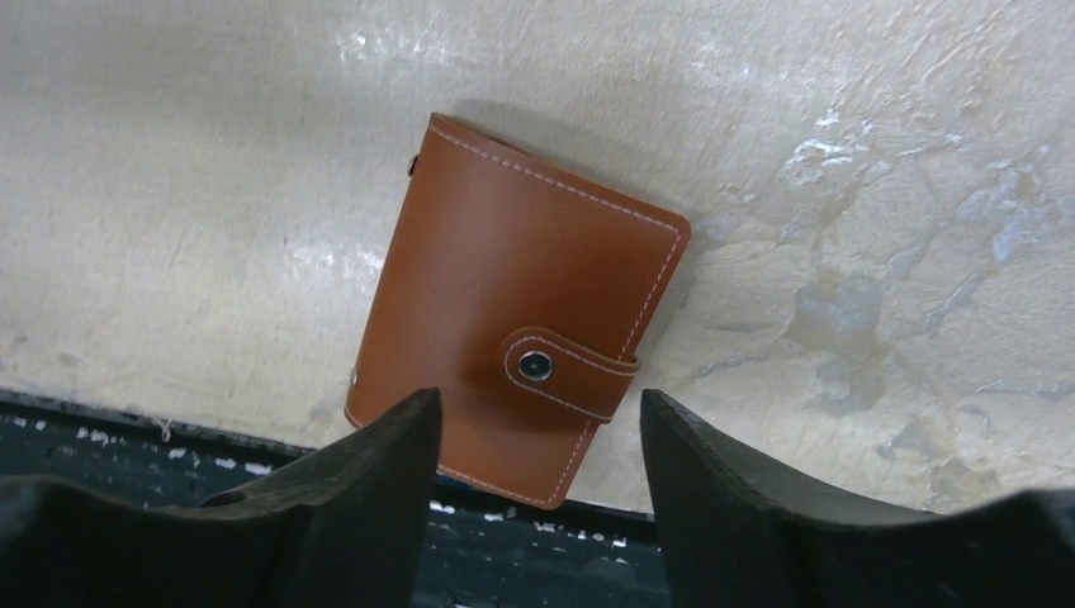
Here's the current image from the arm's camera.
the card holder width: 3 inches
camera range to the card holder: 6 inches
